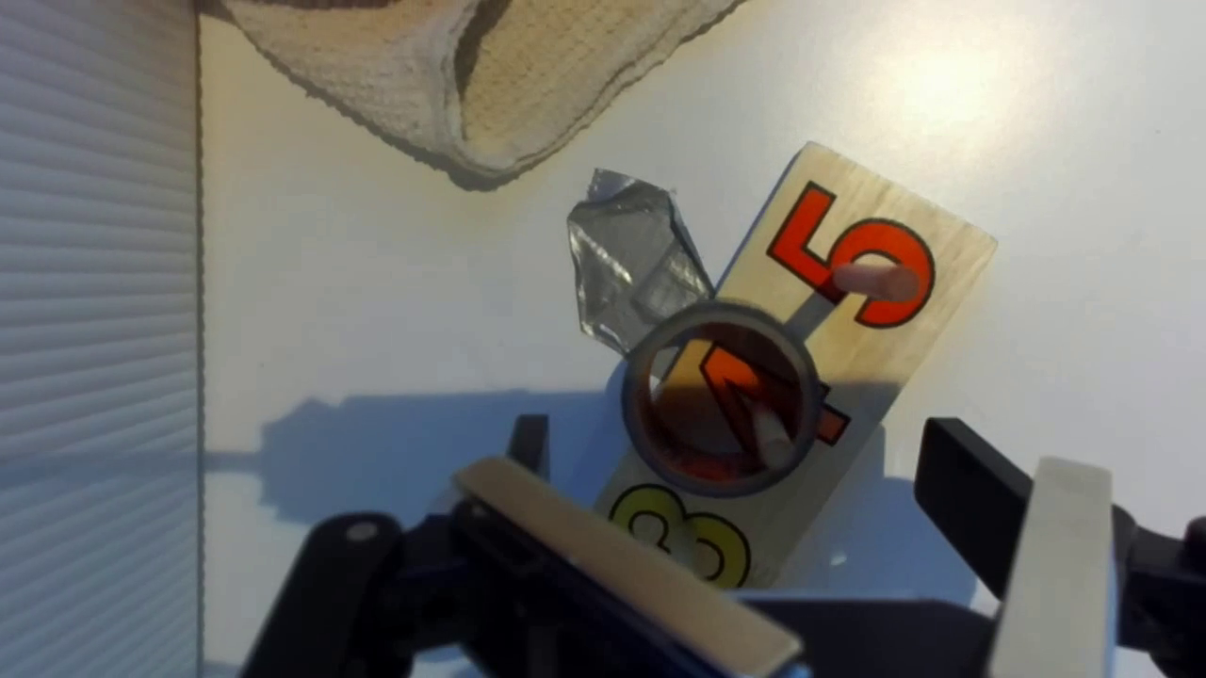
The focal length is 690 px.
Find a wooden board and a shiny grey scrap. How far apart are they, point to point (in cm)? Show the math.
Wooden board: at (843, 217), depth ≈ 18.0 cm
Shiny grey scrap: at (638, 269), depth ≈ 19.6 cm
Gap in the image plane ≈ 5.4 cm
Depth gap = 19.6 − 18.0 = 1.6 cm
Straight-line distance = √(gap in the image plane² + depth gap²) = √(5.4² + 1.6²) = 5.6 cm
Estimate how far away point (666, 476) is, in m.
0.175
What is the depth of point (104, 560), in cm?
19.0
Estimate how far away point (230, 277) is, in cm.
21.8
